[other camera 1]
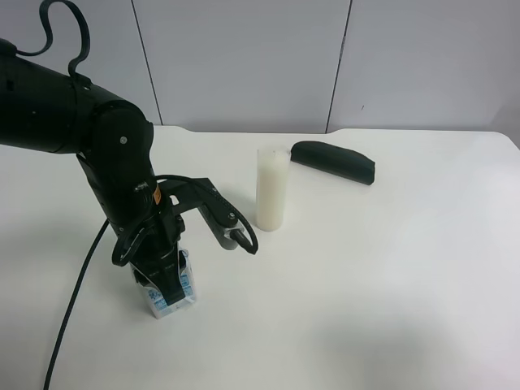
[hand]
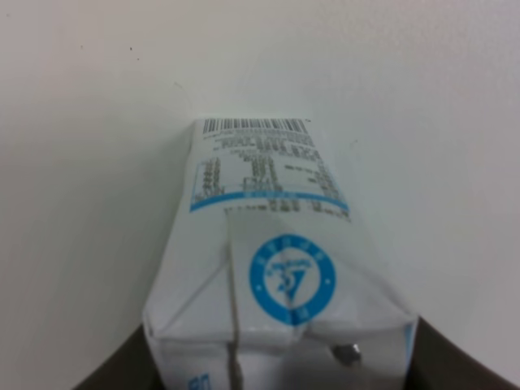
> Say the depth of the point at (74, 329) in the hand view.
It's about 11.0 centimeters away.
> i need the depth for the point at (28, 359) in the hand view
Looks like 10.0 centimeters.
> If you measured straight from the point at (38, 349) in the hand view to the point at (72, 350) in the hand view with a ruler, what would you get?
My estimate is 0.9 centimeters.
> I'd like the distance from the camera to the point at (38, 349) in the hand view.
I'd estimate 10.3 centimeters.
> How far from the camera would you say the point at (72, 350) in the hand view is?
It's roughly 11.1 centimeters from the lens.
